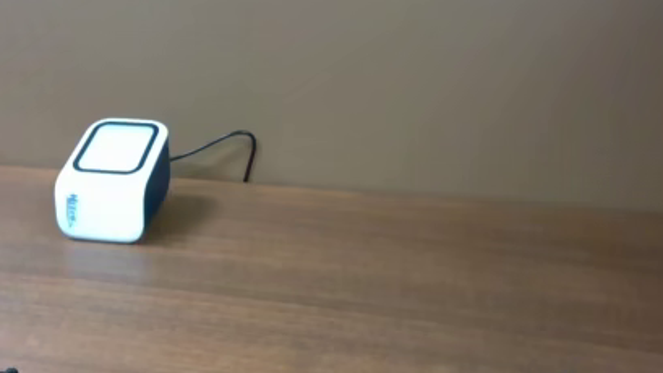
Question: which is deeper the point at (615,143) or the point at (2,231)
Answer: The point at (615,143)

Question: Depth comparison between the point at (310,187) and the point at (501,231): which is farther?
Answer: The point at (310,187)

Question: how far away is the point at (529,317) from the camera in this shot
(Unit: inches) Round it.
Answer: 17 inches

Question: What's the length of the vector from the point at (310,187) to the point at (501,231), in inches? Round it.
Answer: 9 inches

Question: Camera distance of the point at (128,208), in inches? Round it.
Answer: 18 inches

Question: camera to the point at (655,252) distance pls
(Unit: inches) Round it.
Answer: 21 inches

